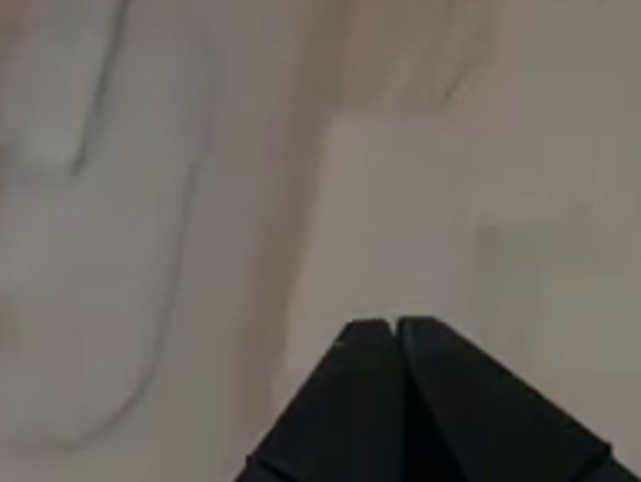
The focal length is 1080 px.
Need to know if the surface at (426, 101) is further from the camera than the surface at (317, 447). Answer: yes
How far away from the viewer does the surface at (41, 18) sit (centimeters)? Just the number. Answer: 37
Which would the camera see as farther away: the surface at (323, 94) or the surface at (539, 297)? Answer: surface at (323, 94)
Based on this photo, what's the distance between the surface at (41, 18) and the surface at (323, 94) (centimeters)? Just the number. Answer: 12
